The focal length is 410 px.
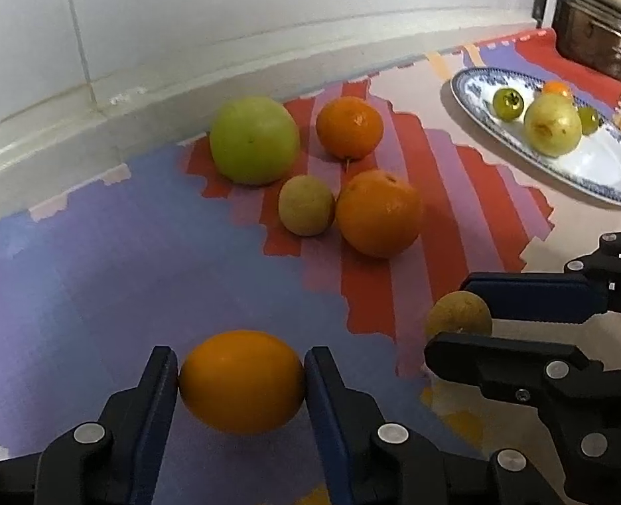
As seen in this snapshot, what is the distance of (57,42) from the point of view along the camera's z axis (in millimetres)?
157

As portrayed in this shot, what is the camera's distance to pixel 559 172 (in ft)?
0.797

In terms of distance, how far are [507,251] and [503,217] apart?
0.094 ft

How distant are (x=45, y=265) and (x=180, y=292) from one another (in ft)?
0.236

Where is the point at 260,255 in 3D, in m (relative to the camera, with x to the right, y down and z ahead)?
(-0.023, 0.002, 0.186)

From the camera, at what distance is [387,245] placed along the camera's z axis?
0.578 feet

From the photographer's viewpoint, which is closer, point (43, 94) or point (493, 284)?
point (493, 284)

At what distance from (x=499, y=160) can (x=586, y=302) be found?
172mm

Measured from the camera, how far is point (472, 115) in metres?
0.281

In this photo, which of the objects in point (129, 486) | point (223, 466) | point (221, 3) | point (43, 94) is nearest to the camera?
point (129, 486)

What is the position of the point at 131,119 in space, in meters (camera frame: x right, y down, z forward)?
(-0.097, -0.075, 0.203)

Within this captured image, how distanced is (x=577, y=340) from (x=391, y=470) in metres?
0.149

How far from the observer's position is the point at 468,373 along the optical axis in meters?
0.123

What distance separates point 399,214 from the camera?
173 millimetres

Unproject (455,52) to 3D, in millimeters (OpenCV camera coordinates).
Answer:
(167, -215, 390)

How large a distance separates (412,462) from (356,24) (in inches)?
12.72

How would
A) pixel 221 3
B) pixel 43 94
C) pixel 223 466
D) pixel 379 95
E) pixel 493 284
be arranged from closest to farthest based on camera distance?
pixel 223 466 < pixel 493 284 < pixel 43 94 < pixel 221 3 < pixel 379 95

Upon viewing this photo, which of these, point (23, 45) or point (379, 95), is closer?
point (23, 45)

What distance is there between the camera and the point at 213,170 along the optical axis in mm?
226

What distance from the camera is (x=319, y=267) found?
0.608 feet

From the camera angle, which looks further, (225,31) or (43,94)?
(225,31)

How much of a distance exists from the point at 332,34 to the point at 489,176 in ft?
0.518

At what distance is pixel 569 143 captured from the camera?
255 millimetres
